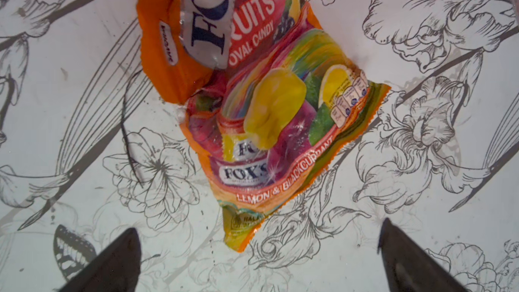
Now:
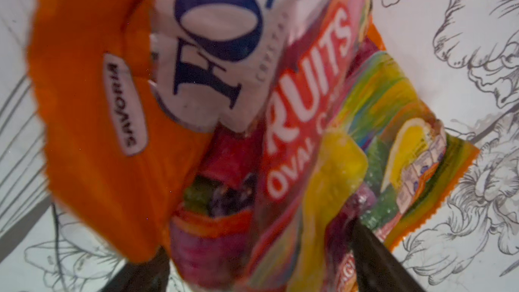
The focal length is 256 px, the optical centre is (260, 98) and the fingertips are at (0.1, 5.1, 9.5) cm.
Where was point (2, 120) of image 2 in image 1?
[97, 76]
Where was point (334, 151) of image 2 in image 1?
[283, 78]
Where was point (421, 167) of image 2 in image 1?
[350, 99]
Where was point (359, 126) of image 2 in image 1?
[299, 67]
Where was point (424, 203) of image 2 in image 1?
[360, 127]
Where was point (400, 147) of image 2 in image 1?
[329, 80]
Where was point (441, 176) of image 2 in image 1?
[369, 108]
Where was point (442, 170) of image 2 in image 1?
[370, 104]
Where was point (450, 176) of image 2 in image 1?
[374, 107]
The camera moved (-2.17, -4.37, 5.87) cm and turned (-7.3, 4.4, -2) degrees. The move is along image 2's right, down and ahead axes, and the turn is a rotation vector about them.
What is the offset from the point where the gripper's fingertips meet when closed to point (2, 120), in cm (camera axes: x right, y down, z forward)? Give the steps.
Same point in image 1: (97, 76)
Lens distortion: small
Without the rotation = (97, 76) rotated by (7.3, -4.4, 2) degrees = (65, 34)
Shift in y = 34 − 120 = -86 px
Pixels from centre = 34 − 98 = -64 px
Depth = (focal length × move down − pixels from centre × move ahead) / shift = (256 × (-4.37) − (-64) × 5.87) / (-86) = (-1118.72 − (-375.68)) / (-86) = -743.04 / (-86) = 8.6 cm
Right of the camera = (x − centre x) × depth / focal length = (2 − 260) × 8.6 / 256 = -8.7 cm
Down from the camera = (y − centre y) × depth / focal length = (120 − 98) × 8.6 / 256 = 0.7 cm
Offset = (right, down, depth) − fingertips = (-8.7, 0.7, 8.6) − (0.1, 5.1, 9.5) = (-8.8, -4.4, -0.9) cm
Would the fingertips close on that exact spot? no
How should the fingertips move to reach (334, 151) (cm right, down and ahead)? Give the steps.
Same point in image 1: (283, 78)
Lens distortion: small
Without the rotation = (283, 78) rotated by (7.3, -4.4, 2) degrees = (265, 45)
Shift in y = 45 − 151 = -106 px
Pixels from centre = 45 − 98 = -53 px
Depth = (focal length × move down − pixels from centre × move ahead) / shift = (256 × (-4.37) − (-53) × 5.87) / (-106) = (-1118.72 − (-311.11)) / (-106) = -807.61 / (-106) = 7.6 cm
Right of the camera = (x − centre x) × depth / focal length = (334 − 260) × 7.6 / 256 = 2.2 cm
Down from the camera = (y − centre y) × depth / focal length = (151 − 98) × 7.6 / 256 = 1.6 cm
Offset = (right, down, depth) − fingertips = (2.2, 1.6, 7.6) − (0.1, 5.1, 9.5) = (2.1, -3.5, -1.9) cm
Would the fingertips close on that exact spot? no
